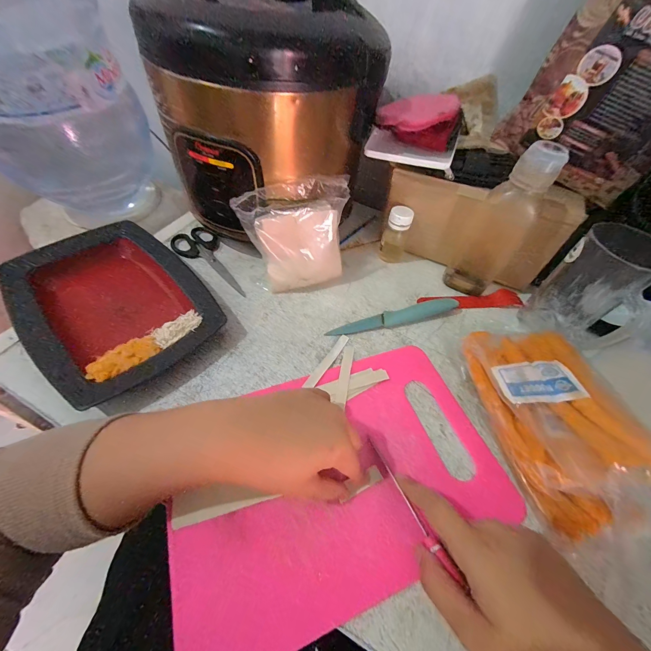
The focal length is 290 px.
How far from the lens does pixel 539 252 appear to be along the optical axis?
0.373 metres

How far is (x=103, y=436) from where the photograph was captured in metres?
0.210

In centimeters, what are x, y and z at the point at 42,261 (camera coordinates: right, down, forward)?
(-34.4, -7.7, 35.5)

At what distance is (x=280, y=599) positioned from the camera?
21.6 centimetres

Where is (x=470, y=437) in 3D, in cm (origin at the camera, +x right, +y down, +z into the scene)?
(14.8, 11.4, 29.8)

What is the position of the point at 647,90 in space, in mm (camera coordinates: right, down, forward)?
(311, -227, 282)

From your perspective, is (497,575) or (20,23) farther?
(20,23)

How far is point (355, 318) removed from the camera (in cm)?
37.9

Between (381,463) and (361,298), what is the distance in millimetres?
209

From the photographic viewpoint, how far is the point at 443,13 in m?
0.384

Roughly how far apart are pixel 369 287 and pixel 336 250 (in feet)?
0.241

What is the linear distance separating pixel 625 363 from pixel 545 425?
0.391 feet

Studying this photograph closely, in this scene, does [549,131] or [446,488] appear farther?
[549,131]

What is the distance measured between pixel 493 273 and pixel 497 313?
2.17 inches

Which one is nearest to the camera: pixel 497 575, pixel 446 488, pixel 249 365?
pixel 497 575

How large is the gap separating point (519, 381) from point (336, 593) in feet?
0.800

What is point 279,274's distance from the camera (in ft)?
1.230

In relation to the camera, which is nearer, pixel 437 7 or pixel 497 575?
pixel 497 575

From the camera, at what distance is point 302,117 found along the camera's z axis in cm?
34.5

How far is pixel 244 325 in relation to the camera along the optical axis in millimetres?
360

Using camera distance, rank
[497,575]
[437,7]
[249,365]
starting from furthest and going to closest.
1. [437,7]
2. [249,365]
3. [497,575]

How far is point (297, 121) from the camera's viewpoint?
0.349 metres

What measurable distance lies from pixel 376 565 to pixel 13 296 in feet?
1.502
